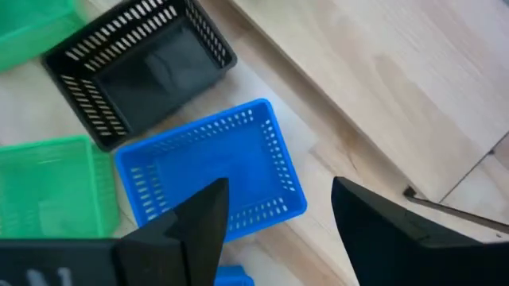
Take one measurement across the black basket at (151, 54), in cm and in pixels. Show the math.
Physical size ≈ 15.4 cm
Edges: (72, 107), (207, 16)
Apparent size = √((207 − 72)² + (107 − 16)²) = 163 px
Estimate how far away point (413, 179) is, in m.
0.25
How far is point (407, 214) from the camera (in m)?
0.07
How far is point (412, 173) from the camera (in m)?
0.25
